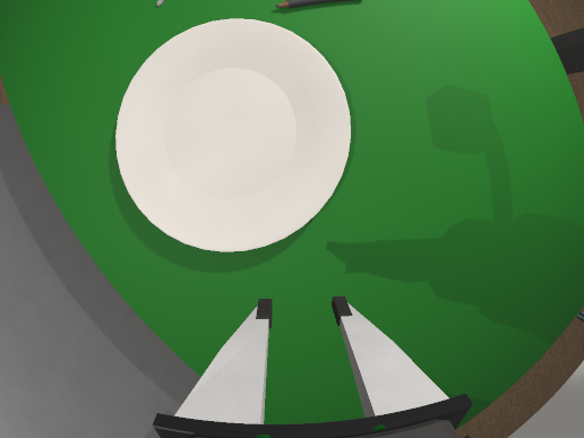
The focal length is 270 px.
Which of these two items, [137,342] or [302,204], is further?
[137,342]

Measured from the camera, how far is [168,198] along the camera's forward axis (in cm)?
24.9

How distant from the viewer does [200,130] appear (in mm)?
246

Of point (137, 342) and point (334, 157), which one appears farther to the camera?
point (137, 342)

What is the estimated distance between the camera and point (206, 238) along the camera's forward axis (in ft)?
0.829

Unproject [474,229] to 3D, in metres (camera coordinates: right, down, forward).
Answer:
(0.236, 0.011, 0.291)

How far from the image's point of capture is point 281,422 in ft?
1.105

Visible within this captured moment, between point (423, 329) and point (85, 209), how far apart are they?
1.515ft

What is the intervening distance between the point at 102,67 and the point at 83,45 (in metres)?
0.056

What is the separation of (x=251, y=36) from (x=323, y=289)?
27.6 centimetres

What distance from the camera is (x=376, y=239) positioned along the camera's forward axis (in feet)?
0.931

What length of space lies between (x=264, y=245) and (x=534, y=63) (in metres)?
0.492

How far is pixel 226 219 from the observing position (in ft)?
0.847

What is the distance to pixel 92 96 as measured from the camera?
22.9 cm

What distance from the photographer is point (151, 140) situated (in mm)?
239

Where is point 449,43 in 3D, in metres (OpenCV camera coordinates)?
(0.196, -0.217, 0.242)

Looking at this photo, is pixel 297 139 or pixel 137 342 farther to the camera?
pixel 137 342

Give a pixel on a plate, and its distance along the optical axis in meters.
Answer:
(233, 135), 0.249 meters
